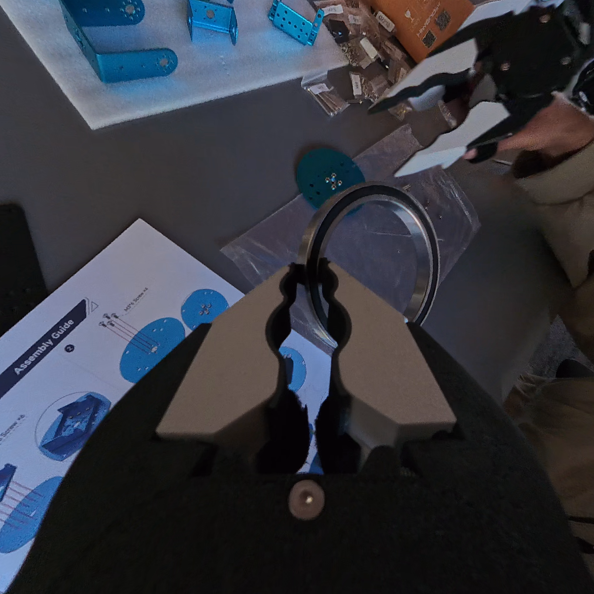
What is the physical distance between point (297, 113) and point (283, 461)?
340 mm

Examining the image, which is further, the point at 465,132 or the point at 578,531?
the point at 578,531

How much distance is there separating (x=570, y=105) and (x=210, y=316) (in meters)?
0.395

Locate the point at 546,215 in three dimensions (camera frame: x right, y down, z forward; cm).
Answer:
(33.0, -10.8, 37.3)

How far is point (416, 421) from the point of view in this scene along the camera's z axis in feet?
0.214

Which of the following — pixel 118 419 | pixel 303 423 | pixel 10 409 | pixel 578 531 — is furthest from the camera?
pixel 578 531

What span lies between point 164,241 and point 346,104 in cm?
26.8

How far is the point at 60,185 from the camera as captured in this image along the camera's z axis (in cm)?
22.8

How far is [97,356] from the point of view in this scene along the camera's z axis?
0.208 meters

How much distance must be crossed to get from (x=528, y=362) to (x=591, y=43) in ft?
1.041

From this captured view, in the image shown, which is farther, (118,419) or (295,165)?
(295,165)

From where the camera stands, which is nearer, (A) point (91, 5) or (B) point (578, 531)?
(A) point (91, 5)

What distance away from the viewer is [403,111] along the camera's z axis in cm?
38.5

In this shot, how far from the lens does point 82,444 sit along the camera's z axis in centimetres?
19.3

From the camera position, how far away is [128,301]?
223 millimetres

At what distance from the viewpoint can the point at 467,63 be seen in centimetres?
25.5

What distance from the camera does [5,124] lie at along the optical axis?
0.225 meters

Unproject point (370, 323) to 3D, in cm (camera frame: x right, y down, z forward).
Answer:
(2.4, 0.9, 9.4)

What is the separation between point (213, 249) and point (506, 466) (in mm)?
239

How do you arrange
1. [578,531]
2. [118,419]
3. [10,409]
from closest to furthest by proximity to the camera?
[118,419] < [10,409] < [578,531]

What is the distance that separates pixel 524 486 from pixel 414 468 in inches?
0.76

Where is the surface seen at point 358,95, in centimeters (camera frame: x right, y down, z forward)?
(7.7, -25.0, 36.2)

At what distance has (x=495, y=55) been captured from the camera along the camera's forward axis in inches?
9.59
